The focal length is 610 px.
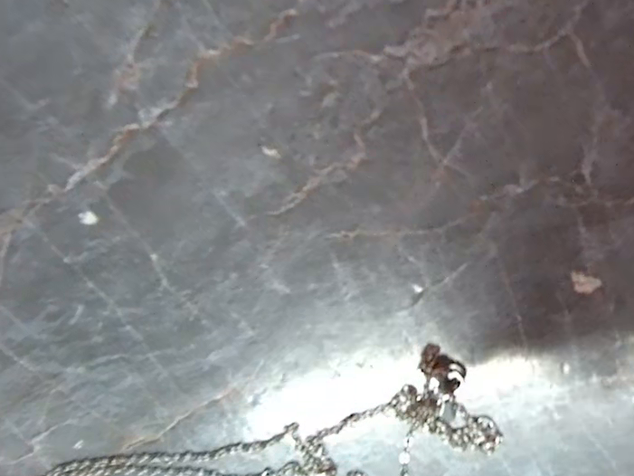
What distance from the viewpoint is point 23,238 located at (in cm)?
14.3

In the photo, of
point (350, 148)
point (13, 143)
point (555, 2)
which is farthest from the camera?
point (13, 143)

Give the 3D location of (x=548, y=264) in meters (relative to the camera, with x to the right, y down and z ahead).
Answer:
(0.043, 0.005, 0.109)

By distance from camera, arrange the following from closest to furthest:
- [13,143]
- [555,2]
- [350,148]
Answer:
[555,2] < [350,148] < [13,143]

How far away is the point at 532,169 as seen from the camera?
0.105m

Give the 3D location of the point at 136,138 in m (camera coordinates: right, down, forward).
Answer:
(-0.031, -0.017, 0.128)

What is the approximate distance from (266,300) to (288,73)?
0.042 m

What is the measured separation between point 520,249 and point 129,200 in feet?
0.245

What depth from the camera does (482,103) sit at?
0.105 m

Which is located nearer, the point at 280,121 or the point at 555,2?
the point at 555,2

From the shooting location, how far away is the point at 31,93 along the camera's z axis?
0.433ft

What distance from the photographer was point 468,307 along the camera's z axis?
11.7 cm

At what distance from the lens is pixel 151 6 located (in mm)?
119

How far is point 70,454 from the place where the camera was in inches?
6.22

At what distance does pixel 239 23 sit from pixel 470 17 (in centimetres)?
4.1

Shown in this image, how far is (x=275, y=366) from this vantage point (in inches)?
5.32

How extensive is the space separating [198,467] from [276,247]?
53 millimetres

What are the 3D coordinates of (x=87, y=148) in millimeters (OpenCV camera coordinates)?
(-39, -16, 132)

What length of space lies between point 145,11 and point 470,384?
0.288 ft

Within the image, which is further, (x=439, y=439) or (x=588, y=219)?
(x=439, y=439)

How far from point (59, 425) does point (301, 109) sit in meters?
0.086

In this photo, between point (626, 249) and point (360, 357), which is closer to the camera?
point (626, 249)

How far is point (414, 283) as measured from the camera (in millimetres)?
120
